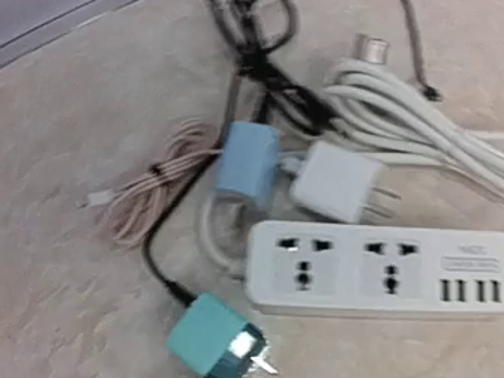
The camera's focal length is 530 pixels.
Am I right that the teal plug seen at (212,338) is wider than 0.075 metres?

Nope

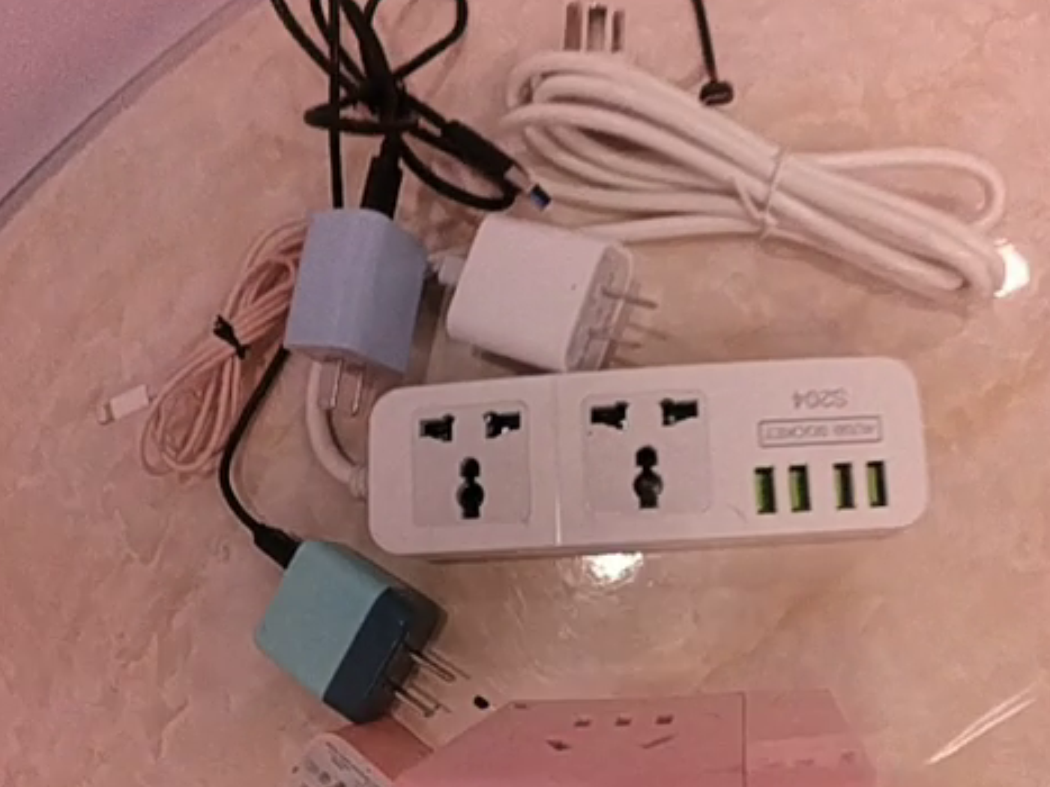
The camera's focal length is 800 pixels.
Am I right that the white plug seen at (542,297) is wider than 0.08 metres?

Nope

